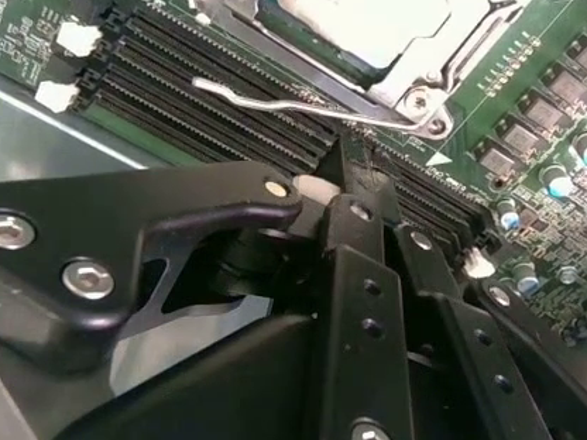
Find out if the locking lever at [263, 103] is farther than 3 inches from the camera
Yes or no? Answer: yes
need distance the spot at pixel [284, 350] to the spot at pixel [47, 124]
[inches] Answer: The distance is about 5.3 inches.
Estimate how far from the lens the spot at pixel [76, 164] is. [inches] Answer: Around 7.1 inches.
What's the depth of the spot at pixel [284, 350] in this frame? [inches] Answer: It's roughly 3.2 inches from the lens.
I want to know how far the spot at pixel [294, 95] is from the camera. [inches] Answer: Around 7.0 inches.
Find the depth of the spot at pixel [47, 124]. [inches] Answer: The spot at pixel [47, 124] sits about 7.1 inches away.
